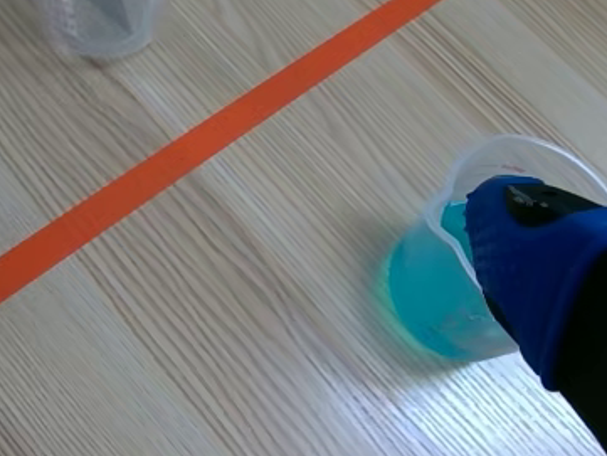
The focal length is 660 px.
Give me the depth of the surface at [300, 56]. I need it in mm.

402 millimeters.

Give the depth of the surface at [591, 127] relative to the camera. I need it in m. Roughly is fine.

0.43 meters.

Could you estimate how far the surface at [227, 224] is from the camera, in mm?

352 millimeters.

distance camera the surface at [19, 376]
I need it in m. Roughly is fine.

0.30 meters.

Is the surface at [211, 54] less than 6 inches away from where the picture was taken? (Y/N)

N.

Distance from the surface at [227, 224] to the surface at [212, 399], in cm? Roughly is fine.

9 centimeters.

